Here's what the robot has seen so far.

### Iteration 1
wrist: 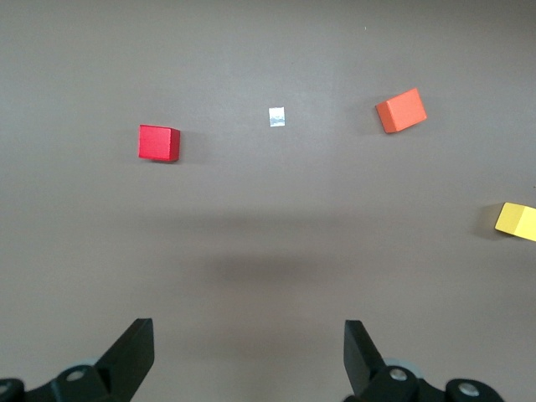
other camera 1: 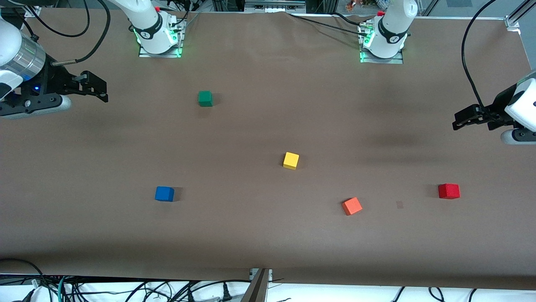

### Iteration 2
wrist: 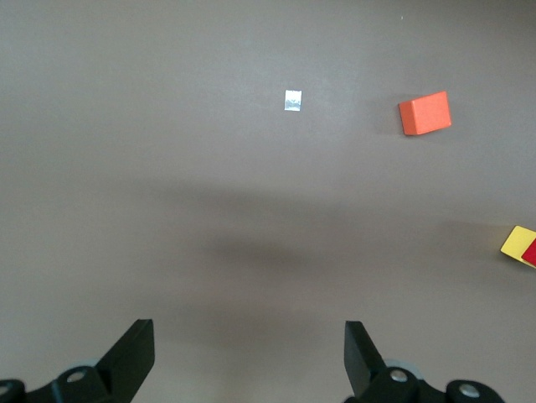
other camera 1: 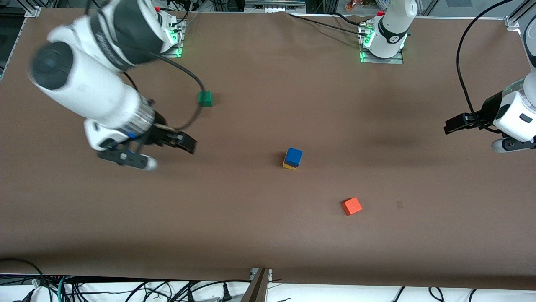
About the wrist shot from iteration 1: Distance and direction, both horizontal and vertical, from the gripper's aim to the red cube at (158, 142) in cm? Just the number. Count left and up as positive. +15.8, +12.6
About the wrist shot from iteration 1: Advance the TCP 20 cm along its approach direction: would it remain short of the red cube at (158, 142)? Yep
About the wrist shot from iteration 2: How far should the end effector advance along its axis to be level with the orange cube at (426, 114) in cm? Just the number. 30.3
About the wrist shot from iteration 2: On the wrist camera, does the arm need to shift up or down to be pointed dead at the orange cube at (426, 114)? up
